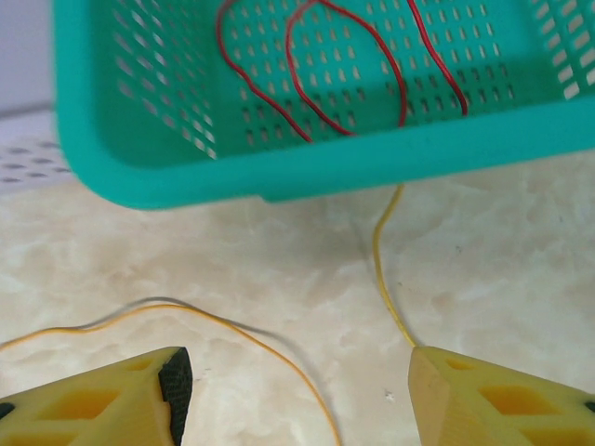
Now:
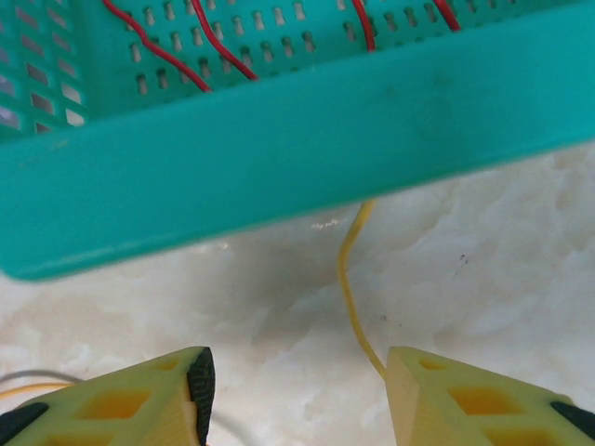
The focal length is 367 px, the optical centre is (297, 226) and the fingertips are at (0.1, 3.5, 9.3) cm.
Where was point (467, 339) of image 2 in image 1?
[455, 303]
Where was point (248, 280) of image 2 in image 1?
[307, 250]
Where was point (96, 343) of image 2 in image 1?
[205, 284]
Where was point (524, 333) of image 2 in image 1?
[498, 302]
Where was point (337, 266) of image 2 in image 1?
[370, 245]
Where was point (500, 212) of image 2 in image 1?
[486, 219]
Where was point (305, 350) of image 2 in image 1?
[344, 301]
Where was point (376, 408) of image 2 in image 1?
[389, 343]
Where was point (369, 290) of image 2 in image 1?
[391, 264]
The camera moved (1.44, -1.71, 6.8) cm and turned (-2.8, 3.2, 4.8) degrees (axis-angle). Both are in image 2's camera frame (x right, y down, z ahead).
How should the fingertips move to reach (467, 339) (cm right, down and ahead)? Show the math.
Match in image 1: (455, 303)
Lens distortion: small
Corrected for the turn = (455, 303) rotated by (2.8, -3.2, -4.8) degrees = (435, 271)
Parallax in y = 271 − 339 = -68 px
Pixels from centre = 271 − 226 = 45 px
Depth = (focal length × move down − pixels from centre × move ahead) / parallax = (367 × (-1.71) − 45 × 6.8) / (-68) = (-627.57 − 306) / (-68) = -933.57 / (-68) = 13.7 cm
Right of the camera = (x − centre x) × depth / focal length = (467 − 297) × 13.7 / 367 = 6.3 cm
Down from the camera = (y − centre y) × depth / focal length = (339 − 226) × 13.7 / 367 = 4.2 cm
From the fingertips = (right, down, depth) − fingertips = (6.3, 4.2, 13.7) − (0.1, 3.5, 9.3) = (6.2, 0.7, 4.4) cm
Between the fingers? no
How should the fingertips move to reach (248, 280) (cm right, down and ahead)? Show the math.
Match in image 1: (307, 250)
Lens distortion: small
Corrected for the turn = (307, 250) rotated by (2.8, -3.2, -4.8) degrees = (288, 232)
Parallax in y = 232 − 280 = -48 px
Pixels from centre = 232 − 226 = 6 px
Depth = (focal length × move down − pixels from centre × move ahead) / parallax = (367 × (-1.71) − 6 × 6.8) / (-48) = (-627.57 − 40.8) / (-48) = -668.37 / (-48) = 13.9 cm
Right of the camera = (x − centre x) × depth / focal length = (248 − 297) × 13.9 / 367 = -1.9 cm
Down from the camera = (y − centre y) × depth / focal length = (280 − 226) × 13.9 / 367 = 2.0 cm
From the fingertips = (right, down, depth) − fingertips = (-1.9, 2.0, 13.9) − (0.1, 3.5, 9.3) = (-2.0, -1.5, 4.6) cm
Between the fingers? no
